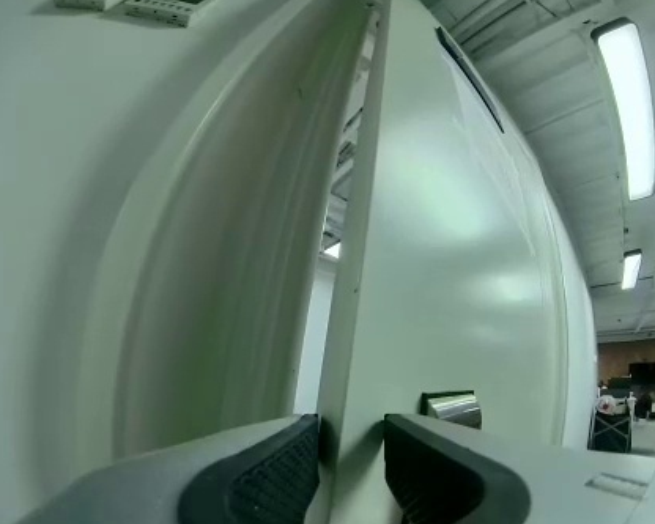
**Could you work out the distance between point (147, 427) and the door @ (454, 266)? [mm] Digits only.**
208

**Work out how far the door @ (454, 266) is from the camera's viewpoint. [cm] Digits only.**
15.0

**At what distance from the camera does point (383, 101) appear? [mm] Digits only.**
157

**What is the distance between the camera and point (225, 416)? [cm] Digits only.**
10.9

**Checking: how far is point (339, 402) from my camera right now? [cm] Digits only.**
9.5

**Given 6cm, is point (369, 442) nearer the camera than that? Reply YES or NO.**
NO.

